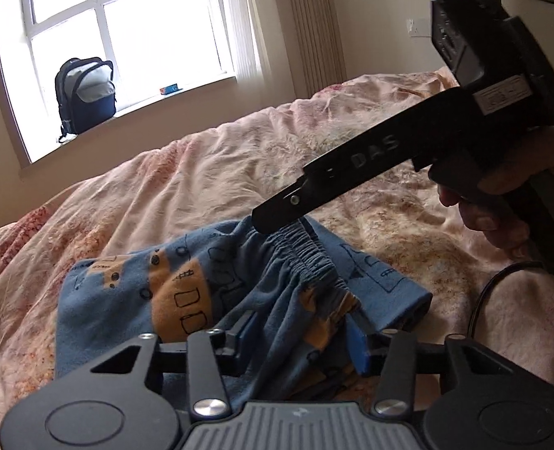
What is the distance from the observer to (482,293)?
0.537 ft

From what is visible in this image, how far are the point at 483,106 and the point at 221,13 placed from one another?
225.6 centimetres

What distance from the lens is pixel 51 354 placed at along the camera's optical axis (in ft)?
0.635

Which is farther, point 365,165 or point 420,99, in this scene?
point 420,99

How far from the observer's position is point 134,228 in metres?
0.327

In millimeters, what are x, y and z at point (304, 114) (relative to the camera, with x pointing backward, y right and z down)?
(-488, 43, -184)

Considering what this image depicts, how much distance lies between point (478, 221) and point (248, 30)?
1654 millimetres

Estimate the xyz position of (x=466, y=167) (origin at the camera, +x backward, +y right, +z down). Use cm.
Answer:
(-13.3, 9.4, -3.1)

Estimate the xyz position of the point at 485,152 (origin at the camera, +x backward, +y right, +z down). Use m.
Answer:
(-0.126, 0.103, -0.038)

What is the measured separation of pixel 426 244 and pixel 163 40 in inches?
92.12

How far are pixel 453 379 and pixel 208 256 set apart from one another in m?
0.155

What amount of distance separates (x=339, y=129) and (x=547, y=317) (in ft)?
1.139

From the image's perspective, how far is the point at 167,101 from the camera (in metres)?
1.492

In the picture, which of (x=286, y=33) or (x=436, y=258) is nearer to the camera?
(x=436, y=258)

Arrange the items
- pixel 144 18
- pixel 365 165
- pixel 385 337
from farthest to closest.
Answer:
1. pixel 144 18
2. pixel 365 165
3. pixel 385 337

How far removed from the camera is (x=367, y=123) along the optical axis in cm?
42.7

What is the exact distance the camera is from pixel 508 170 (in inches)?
4.79

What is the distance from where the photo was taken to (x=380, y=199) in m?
0.292

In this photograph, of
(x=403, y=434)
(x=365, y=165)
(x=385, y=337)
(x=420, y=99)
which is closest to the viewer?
(x=403, y=434)

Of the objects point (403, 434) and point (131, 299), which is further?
point (131, 299)

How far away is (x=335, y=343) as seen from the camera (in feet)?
0.442

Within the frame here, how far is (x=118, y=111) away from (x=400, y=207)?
6.160 feet

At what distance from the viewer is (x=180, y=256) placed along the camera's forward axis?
19.7 centimetres
